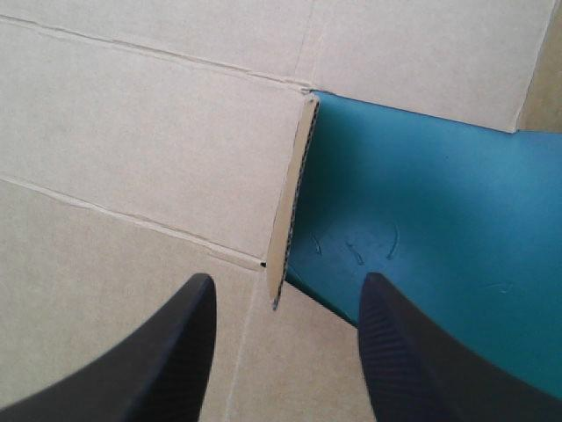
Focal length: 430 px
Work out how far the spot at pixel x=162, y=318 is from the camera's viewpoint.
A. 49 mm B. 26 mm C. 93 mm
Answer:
C
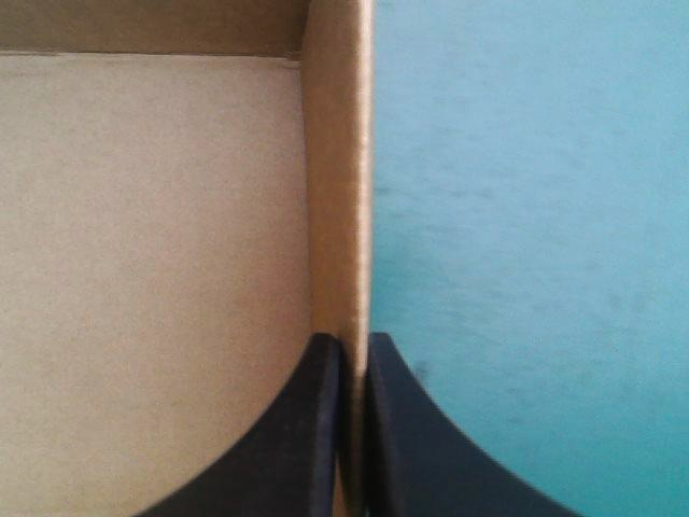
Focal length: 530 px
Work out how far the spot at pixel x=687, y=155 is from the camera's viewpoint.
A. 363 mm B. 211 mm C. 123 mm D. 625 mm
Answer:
B
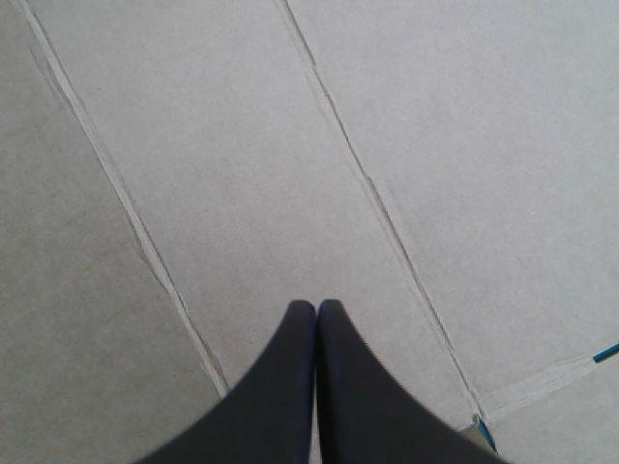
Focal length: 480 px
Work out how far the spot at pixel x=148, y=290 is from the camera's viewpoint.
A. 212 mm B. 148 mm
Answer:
A
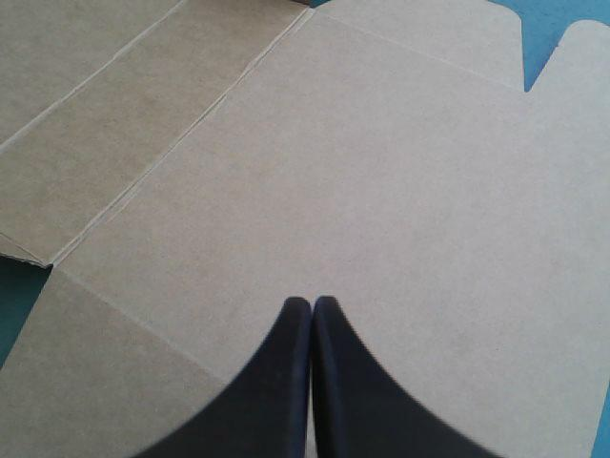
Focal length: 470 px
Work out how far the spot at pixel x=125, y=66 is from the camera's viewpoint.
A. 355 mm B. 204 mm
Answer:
A
